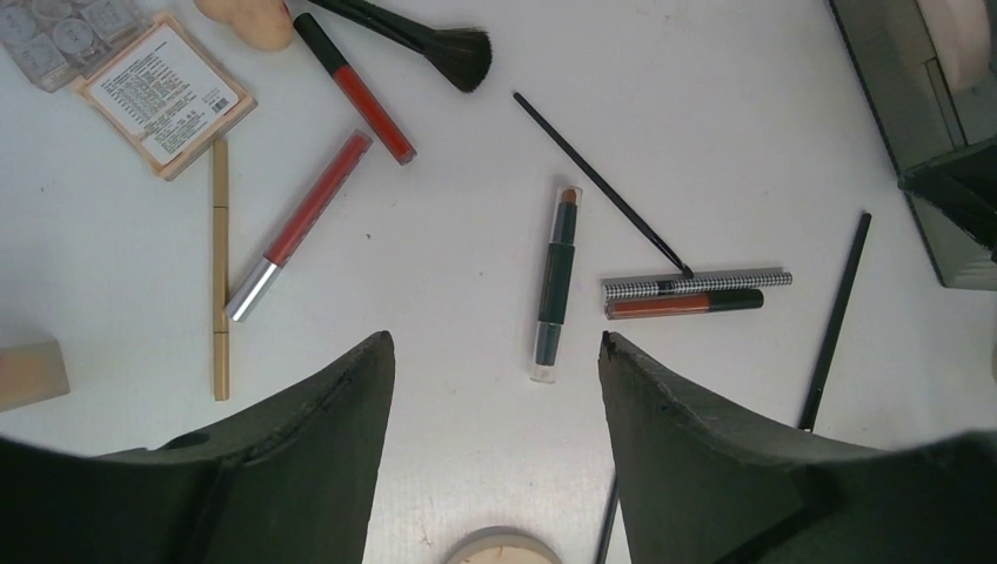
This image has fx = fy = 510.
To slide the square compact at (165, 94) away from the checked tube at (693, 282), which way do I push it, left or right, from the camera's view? left
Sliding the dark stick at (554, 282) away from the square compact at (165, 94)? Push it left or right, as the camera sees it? right
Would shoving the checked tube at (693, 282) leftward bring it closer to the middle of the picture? yes
